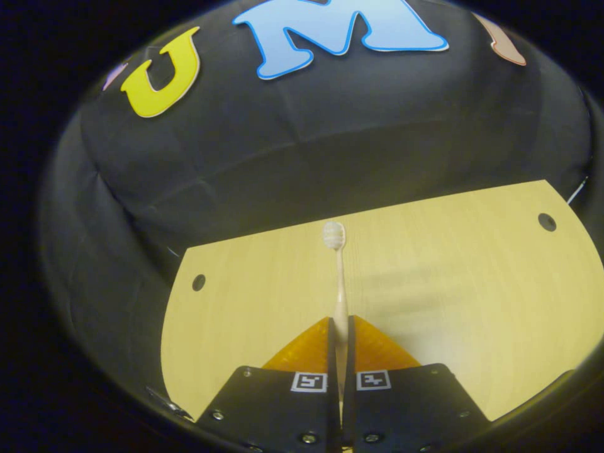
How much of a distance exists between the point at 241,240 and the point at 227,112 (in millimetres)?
370

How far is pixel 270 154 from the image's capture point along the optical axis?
42.7 centimetres

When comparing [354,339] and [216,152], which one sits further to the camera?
[216,152]

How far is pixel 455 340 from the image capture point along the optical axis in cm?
18.9

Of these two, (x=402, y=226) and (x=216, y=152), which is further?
(x=216, y=152)

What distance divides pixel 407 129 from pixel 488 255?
12.25 inches

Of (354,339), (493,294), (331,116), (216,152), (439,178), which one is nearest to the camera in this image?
(354,339)

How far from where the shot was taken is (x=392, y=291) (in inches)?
11.63

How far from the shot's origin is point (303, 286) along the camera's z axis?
37.3 cm

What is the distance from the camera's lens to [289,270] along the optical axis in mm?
413

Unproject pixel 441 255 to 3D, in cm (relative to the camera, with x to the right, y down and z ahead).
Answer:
(24.7, 5.8, 29.5)

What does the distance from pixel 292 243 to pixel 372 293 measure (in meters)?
0.224

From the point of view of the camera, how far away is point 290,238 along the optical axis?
479mm

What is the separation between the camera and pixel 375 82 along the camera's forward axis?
0.252 m

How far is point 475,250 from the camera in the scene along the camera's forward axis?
26.6 centimetres

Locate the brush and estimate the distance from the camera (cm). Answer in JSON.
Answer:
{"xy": [341, 309], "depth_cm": 14.3}

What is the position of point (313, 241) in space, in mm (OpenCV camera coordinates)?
(24, 37, 446)

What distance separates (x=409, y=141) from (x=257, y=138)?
318 millimetres
